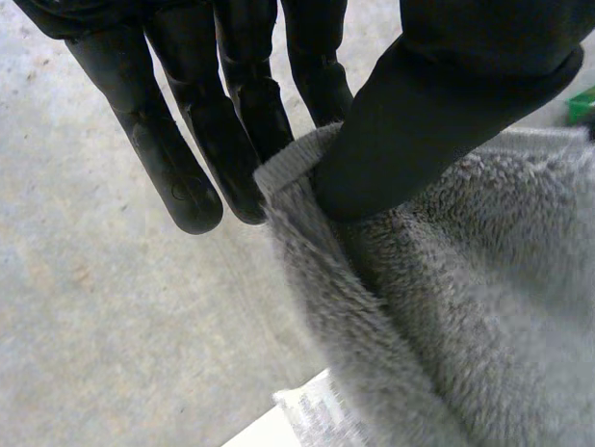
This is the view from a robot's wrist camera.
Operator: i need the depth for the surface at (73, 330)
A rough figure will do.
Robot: about 0.65 m
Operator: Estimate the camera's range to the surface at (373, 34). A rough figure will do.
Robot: about 1.02 m
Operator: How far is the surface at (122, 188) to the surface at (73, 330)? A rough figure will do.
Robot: about 0.27 m
